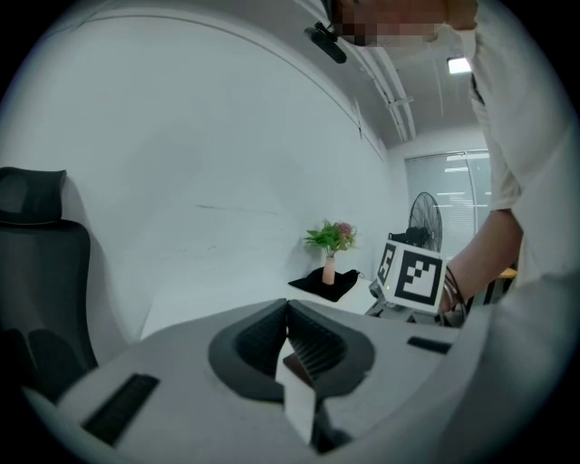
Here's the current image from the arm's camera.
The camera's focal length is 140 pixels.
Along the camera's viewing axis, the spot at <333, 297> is four hundred fifty-nine millimetres out.
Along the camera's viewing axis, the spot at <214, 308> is four hundred two millimetres out.
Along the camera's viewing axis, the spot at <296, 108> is six hundred thirty millimetres out.
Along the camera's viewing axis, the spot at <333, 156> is eight hundred fifty-two millimetres out.
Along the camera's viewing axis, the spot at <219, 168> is four hundred twelve millimetres out.
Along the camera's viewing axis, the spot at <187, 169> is three hundred forty-five millimetres out.
